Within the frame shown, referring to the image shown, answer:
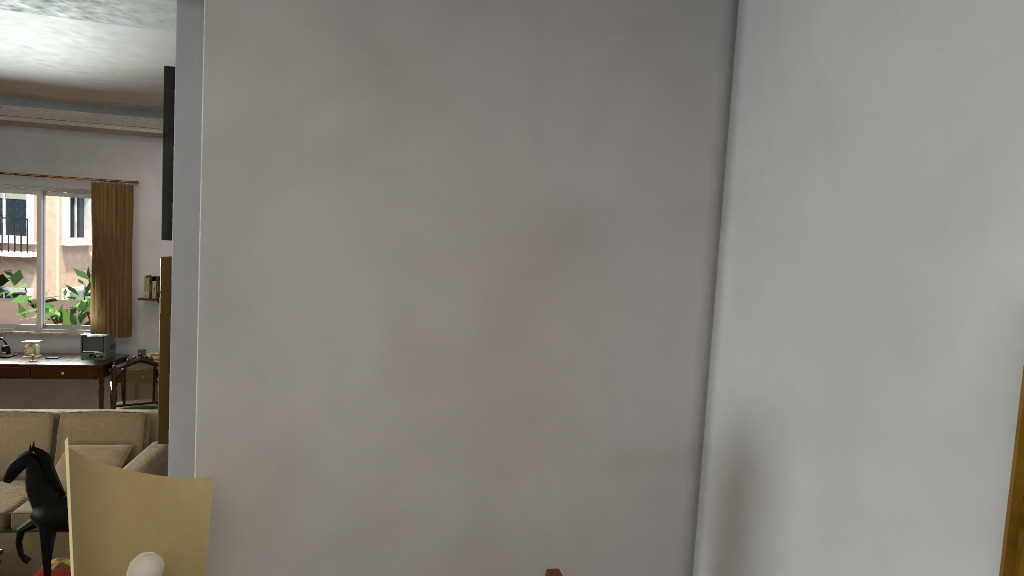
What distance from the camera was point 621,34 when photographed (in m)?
1.391

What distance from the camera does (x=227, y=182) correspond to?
1252 millimetres

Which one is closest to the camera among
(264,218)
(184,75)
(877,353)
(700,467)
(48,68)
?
(877,353)

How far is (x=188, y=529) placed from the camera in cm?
116.9

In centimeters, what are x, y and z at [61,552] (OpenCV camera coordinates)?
(-282.3, 165.7, 381.0)

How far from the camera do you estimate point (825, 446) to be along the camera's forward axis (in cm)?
109.9

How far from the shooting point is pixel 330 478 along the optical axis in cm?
134.1

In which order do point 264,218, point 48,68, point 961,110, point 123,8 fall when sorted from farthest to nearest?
1. point 48,68
2. point 123,8
3. point 264,218
4. point 961,110

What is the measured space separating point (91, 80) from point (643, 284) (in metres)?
5.711

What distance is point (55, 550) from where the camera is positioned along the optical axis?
380.2cm

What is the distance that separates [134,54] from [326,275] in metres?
4.139

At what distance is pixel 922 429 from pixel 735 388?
494 millimetres

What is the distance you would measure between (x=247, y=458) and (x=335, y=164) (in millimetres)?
656

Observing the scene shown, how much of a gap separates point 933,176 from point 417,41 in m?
0.989

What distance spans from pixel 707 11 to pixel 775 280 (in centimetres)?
66.1

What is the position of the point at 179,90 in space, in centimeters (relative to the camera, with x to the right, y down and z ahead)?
(-105.1, -62.4, 192.3)

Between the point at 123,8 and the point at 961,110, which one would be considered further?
the point at 123,8

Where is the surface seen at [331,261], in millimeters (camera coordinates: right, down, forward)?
(-387, -57, 1305)

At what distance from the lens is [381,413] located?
1.352 meters

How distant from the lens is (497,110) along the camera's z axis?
1.349m

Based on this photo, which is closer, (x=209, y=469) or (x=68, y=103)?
(x=209, y=469)

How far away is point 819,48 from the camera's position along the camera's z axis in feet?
3.801
